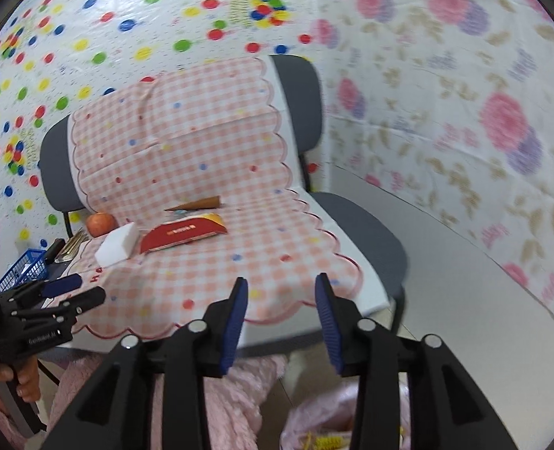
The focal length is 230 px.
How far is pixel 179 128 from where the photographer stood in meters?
0.447

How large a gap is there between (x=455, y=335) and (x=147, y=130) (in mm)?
944

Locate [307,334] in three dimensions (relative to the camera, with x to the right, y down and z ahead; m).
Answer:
(0.034, 0.121, 0.230)

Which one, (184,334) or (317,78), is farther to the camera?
(317,78)

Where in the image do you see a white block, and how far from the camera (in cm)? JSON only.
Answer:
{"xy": [117, 244], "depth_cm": 32.3}

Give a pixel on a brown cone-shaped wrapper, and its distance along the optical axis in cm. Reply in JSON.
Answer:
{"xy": [199, 203], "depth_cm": 49.3}

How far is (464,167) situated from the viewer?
0.349 metres

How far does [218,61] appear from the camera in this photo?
1.449 ft

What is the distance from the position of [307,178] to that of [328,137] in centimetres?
35.0

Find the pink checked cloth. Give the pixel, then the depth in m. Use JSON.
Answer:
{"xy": [280, 245], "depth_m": 0.355}

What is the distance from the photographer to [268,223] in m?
0.421

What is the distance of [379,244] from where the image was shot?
0.317m

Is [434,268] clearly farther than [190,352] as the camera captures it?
Yes

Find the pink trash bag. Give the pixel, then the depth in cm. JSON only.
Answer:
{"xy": [339, 419], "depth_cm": 30.4}

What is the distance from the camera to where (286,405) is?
490 mm

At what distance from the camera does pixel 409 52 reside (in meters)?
0.354

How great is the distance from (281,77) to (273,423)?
2.886 ft

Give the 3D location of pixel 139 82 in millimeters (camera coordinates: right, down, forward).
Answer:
(-339, -351, 405)

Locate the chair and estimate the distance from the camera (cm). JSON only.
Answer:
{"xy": [373, 233], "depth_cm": 34.3}

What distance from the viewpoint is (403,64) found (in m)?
0.387

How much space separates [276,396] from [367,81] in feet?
3.079

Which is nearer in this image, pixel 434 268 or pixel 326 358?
pixel 434 268

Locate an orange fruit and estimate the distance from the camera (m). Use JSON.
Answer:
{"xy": [101, 223], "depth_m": 0.457}
